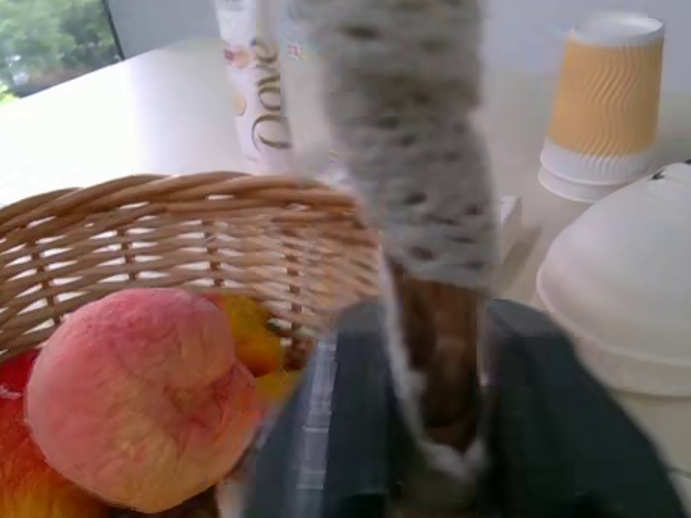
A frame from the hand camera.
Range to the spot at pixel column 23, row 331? 21.9 cm.
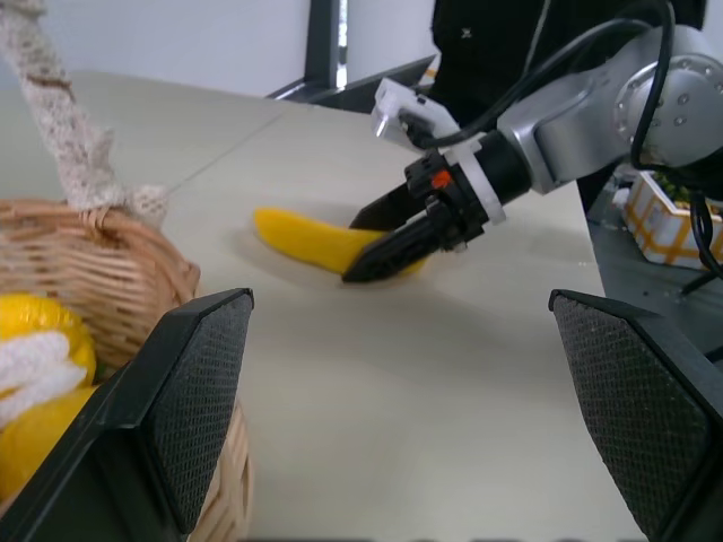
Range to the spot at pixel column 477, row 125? 26.6 cm.
